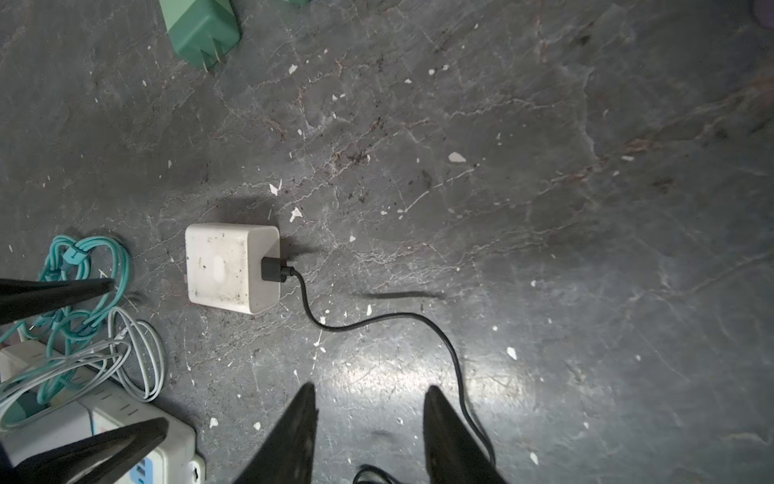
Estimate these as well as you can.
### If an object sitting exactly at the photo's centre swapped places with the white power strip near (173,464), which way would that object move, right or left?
left

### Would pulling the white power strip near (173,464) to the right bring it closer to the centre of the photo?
yes

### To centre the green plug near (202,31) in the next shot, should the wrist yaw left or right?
left

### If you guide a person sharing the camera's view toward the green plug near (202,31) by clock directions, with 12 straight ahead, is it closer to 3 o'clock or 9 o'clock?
9 o'clock

